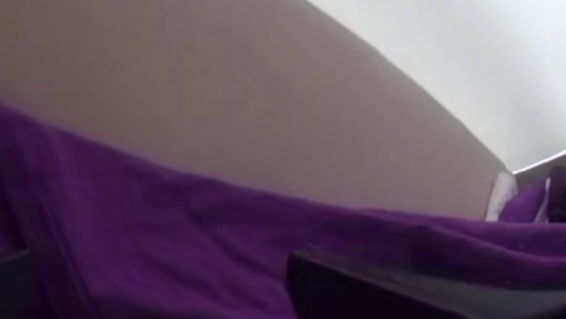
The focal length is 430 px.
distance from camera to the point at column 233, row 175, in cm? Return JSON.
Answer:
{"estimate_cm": 31.1}
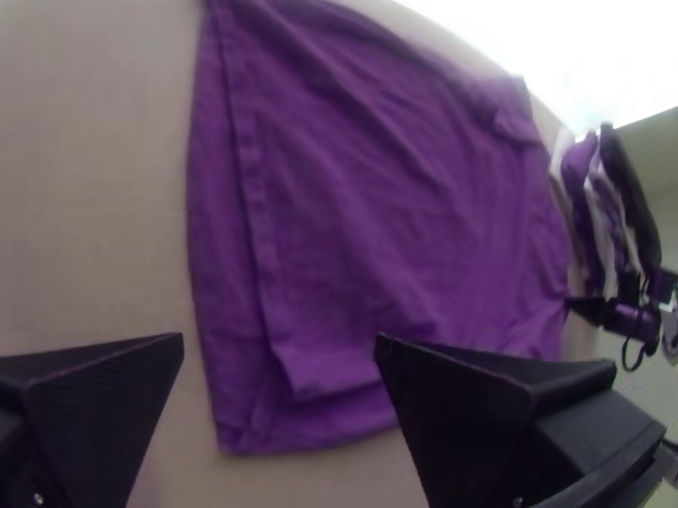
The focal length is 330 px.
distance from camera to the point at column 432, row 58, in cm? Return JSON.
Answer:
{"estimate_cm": 38.5}
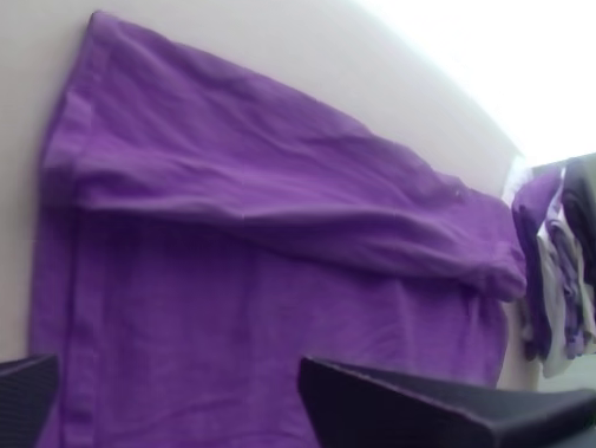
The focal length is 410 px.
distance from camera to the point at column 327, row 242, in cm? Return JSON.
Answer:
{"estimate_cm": 30.4}
